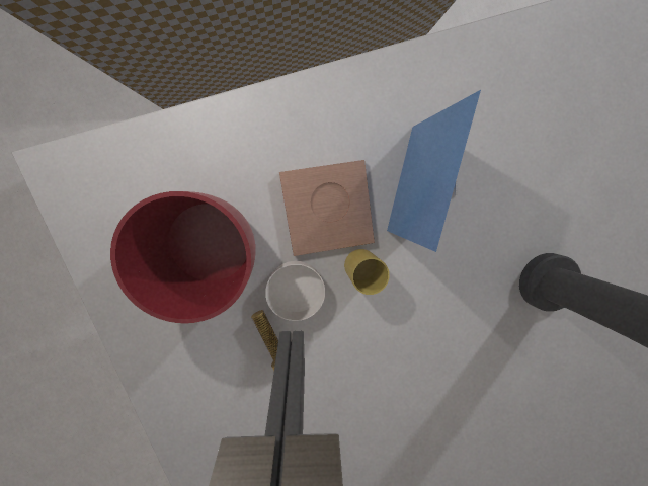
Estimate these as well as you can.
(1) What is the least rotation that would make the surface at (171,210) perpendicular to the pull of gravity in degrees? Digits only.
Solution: 79
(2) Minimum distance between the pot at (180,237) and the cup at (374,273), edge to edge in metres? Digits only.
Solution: 0.122
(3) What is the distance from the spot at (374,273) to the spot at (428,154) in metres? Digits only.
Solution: 0.183
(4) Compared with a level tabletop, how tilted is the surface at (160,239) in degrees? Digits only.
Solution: 76
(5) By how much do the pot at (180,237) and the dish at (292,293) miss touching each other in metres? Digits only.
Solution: 0.030
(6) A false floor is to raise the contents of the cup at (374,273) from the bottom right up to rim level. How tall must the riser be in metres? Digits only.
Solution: 0.056
